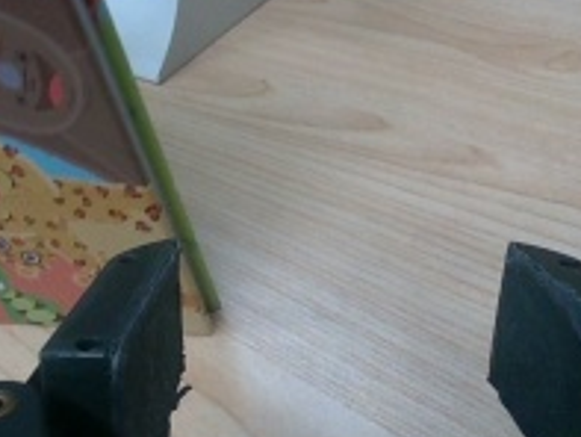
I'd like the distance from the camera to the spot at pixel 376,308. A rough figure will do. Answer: 17 centimetres or so.
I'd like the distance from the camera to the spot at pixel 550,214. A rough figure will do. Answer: 18 centimetres or so.
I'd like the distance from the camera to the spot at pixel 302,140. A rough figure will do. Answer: 22 centimetres or so.
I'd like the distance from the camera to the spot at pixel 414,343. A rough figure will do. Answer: 16 centimetres or so.
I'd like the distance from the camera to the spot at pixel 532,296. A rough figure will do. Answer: 9 centimetres or so.
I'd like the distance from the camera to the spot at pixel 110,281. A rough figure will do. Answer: 9 centimetres or so.
